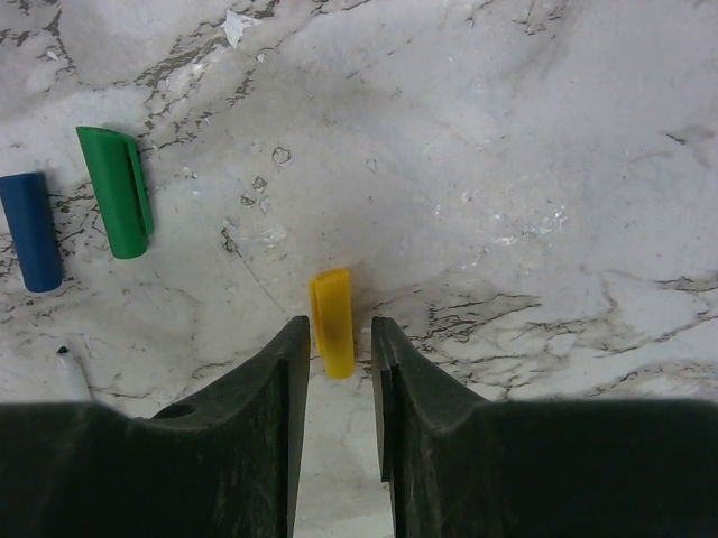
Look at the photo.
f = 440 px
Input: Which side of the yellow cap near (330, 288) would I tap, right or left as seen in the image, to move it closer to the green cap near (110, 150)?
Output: right
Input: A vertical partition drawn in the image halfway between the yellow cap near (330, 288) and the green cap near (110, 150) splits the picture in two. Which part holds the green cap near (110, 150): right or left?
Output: left
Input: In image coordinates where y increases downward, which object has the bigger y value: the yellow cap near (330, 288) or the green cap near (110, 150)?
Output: the yellow cap
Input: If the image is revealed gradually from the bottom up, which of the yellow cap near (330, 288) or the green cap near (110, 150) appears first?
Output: the yellow cap
